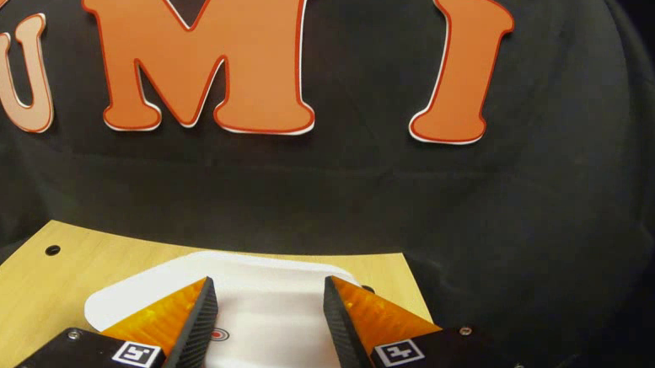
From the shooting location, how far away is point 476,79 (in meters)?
0.35

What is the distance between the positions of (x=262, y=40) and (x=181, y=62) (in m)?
0.12

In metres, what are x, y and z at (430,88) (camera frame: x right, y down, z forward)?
(0.160, -0.153, 0.359)

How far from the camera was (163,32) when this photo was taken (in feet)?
0.82

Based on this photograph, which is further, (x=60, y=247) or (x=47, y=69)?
(x=60, y=247)

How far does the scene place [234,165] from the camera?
0.42 meters

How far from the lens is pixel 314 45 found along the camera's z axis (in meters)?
0.30

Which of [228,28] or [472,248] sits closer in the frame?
[228,28]

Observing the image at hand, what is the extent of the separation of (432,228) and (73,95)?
78.2 centimetres

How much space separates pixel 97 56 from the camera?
246 mm

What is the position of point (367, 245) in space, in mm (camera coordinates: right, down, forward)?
(97, 159, 605)

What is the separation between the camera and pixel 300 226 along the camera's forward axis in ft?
1.76

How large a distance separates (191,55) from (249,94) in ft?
0.33

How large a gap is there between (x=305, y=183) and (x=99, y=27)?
0.45m

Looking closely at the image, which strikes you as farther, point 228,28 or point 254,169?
point 254,169

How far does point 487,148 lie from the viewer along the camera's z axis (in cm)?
44.4

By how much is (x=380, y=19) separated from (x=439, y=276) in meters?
0.72

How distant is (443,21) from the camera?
0.942 ft

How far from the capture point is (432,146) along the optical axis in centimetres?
43.0

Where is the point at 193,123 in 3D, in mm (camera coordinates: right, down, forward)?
(-195, -102, 352)

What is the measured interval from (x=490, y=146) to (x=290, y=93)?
38.0cm
